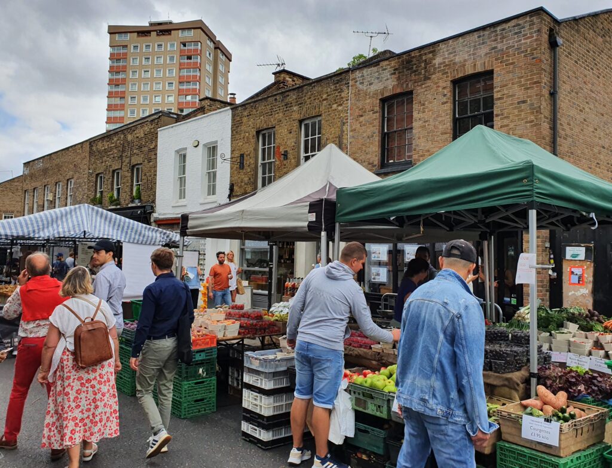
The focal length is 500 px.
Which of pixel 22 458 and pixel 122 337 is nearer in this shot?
pixel 22 458

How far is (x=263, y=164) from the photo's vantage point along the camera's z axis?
54.4 feet

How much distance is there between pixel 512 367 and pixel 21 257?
842 inches

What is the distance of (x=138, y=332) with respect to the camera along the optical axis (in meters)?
4.87

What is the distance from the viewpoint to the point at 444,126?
11.7 metres

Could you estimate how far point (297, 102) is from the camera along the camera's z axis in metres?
15.2

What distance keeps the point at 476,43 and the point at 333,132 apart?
4402 millimetres

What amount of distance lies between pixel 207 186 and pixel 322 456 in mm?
15457

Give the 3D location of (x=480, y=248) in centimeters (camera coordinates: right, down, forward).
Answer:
(388, 33, 1114)

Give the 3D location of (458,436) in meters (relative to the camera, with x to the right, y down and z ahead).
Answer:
(0.86, 1.15, 2.84)

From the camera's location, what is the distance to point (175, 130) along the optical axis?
20297 mm

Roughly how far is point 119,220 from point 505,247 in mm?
8788

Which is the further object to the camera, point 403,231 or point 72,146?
point 72,146

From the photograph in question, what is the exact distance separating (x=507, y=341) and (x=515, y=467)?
155cm

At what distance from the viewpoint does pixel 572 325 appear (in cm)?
595

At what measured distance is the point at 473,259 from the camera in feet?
10.0

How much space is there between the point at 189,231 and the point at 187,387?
8.79 ft

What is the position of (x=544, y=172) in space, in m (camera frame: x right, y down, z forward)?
(1.99, -0.51, 4.18)

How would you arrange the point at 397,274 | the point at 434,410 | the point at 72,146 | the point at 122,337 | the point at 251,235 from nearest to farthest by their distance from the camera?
the point at 434,410
the point at 122,337
the point at 251,235
the point at 397,274
the point at 72,146

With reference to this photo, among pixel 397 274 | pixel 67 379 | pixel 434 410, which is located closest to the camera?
pixel 434 410

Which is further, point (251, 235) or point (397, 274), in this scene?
point (397, 274)

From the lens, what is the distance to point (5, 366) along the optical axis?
8.68m

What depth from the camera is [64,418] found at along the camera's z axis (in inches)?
171
